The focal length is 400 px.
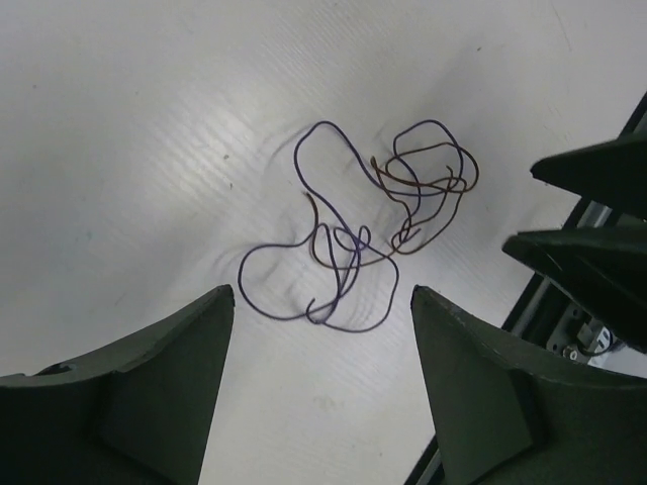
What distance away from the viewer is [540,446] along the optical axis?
63mm

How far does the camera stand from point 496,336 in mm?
95

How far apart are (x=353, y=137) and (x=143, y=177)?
0.12 m

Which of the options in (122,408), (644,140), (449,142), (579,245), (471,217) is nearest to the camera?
(122,408)

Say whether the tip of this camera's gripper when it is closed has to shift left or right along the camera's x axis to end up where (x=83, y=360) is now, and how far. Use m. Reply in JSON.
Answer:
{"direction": "left", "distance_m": 0.047}

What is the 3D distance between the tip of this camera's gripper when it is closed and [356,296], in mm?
125

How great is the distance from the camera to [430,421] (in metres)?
0.33

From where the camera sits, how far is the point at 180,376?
99 mm

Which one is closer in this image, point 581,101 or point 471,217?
point 471,217

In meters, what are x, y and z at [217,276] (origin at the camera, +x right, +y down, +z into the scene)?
(-0.059, 0.013, 0.228)

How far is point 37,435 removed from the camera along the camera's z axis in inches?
2.18

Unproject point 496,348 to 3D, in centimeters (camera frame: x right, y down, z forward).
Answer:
(3.9, 2.1, 8.8)

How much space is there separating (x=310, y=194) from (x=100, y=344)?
141 millimetres

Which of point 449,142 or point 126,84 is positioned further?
point 449,142

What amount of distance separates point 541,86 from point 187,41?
0.28 metres

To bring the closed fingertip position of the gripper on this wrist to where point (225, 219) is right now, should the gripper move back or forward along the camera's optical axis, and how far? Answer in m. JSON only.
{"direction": "forward", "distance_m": 0.076}

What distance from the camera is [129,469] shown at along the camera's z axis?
7.6cm

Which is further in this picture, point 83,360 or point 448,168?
point 448,168

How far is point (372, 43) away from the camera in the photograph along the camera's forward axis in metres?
0.25

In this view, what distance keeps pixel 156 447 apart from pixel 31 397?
4.2 cm

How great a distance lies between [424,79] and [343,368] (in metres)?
0.20

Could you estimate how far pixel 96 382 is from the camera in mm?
65

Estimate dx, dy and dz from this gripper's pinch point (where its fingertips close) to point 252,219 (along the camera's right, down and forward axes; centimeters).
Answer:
(-3.8, -3.7, 8.2)

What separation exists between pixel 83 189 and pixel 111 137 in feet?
0.09

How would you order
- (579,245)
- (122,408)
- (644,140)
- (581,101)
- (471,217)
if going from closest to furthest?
(122,408) → (579,245) → (644,140) → (471,217) → (581,101)

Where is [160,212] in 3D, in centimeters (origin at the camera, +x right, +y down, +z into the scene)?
(-8.5, -2.1, 21.0)

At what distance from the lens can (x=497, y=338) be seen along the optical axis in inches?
3.69
